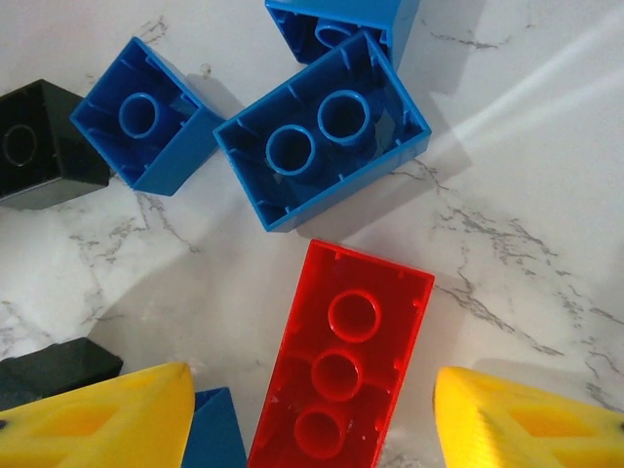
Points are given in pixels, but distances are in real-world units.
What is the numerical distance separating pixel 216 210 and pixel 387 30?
74 mm

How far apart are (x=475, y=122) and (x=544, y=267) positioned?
45mm

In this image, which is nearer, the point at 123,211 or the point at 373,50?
the point at 373,50

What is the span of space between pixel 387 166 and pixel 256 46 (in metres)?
0.06

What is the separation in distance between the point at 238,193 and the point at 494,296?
8.4 cm

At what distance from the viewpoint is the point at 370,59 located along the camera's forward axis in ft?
0.34

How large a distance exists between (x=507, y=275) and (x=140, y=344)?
0.397 feet

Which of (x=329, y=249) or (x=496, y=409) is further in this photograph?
(x=329, y=249)

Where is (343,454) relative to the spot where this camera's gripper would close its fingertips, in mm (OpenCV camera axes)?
(8, 21, 7)

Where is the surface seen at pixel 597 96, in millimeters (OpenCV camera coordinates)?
(77, -38, 103)

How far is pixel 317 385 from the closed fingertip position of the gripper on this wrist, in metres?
0.005

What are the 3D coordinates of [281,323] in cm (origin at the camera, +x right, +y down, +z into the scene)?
(-1.0, 2.7, 12.3)

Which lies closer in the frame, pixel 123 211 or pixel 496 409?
pixel 496 409

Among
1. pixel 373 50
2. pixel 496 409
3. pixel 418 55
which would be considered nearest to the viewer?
pixel 496 409

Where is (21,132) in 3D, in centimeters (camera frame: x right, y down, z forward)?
(-9.0, -3.3, 11.8)

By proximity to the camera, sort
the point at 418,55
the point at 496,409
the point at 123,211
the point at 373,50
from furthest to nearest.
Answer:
the point at 123,211 → the point at 418,55 → the point at 373,50 → the point at 496,409

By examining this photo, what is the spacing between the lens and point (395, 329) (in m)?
0.10

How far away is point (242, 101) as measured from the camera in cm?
12.6

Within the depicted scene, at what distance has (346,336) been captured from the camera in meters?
0.10

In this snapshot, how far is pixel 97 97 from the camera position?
4.41 inches

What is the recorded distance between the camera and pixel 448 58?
111 mm

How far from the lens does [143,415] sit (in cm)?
6.9

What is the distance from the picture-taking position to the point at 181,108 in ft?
0.39

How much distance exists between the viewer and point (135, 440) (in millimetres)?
66

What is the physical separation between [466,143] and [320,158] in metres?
0.04

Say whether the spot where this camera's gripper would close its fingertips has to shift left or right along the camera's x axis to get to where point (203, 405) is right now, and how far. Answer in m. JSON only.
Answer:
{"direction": "left", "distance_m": 0.032}

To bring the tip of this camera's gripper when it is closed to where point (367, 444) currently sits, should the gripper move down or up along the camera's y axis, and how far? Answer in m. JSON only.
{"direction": "down", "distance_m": 0.017}
